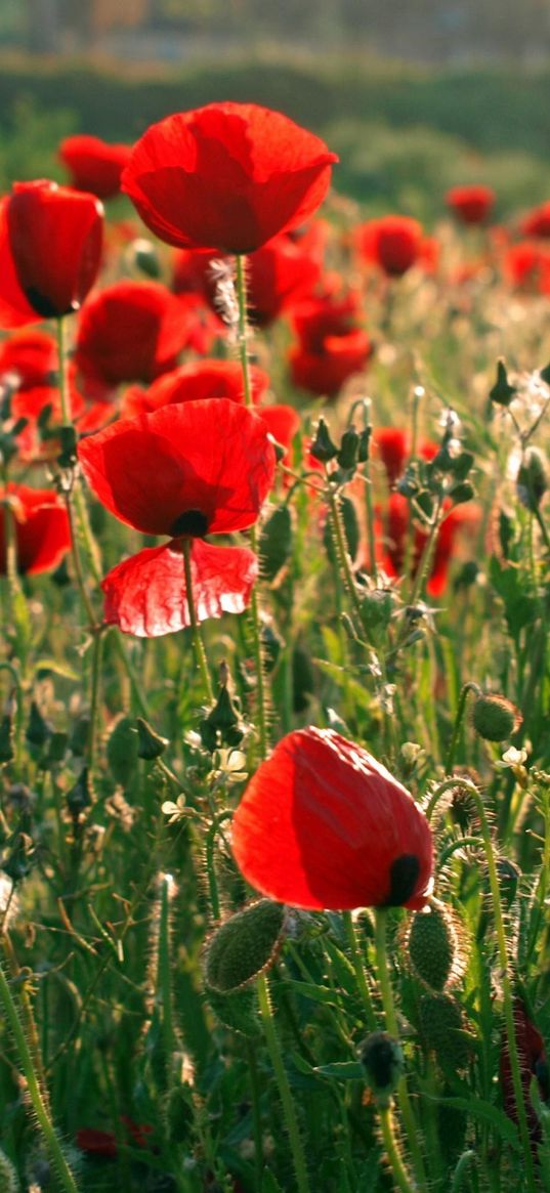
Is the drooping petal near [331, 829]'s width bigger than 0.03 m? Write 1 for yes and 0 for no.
1

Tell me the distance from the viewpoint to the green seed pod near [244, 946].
The green seed pod near [244, 946] sits about 0.626 m away.

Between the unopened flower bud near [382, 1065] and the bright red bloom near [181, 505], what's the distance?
Around 0.198 m, point to point.

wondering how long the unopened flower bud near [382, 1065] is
around 0.017 m

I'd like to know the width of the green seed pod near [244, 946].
Something like 0.015 m.

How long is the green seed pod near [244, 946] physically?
Looks like 0.027 m.

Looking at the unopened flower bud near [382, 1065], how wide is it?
Maybe 0.009 m.

